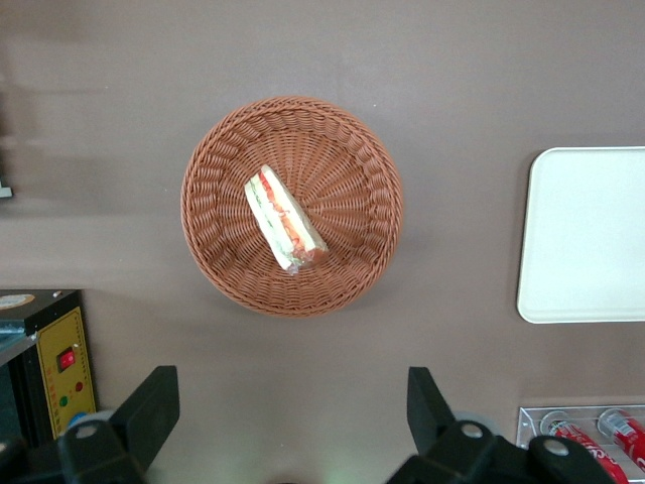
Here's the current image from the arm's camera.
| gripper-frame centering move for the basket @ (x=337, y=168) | right: 0.031 meters, then up: 0.096 meters |
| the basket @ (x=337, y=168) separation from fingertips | 0.417 meters |
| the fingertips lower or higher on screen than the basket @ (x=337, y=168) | lower |
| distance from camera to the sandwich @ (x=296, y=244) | 0.456 meters |
